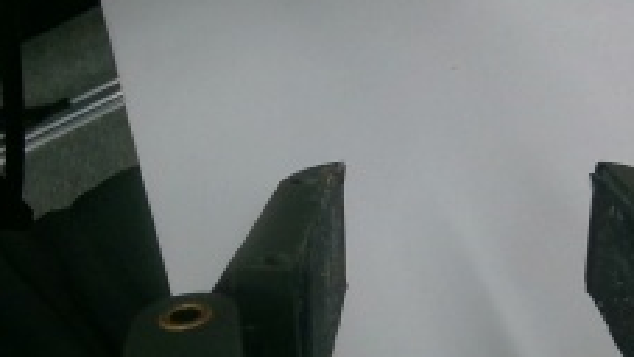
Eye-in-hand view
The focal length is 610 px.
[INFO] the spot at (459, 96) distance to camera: 21cm
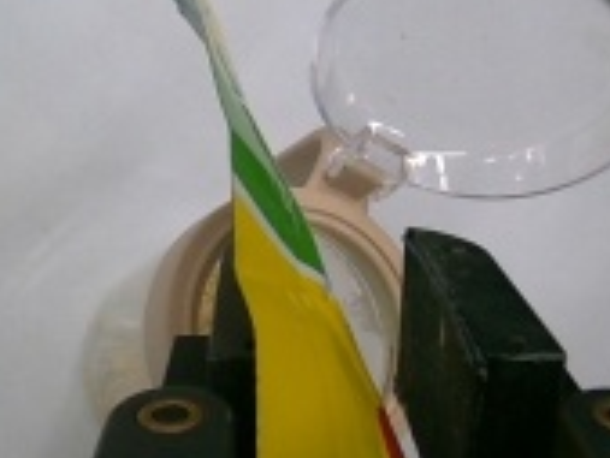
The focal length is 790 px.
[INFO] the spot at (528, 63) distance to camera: 19cm
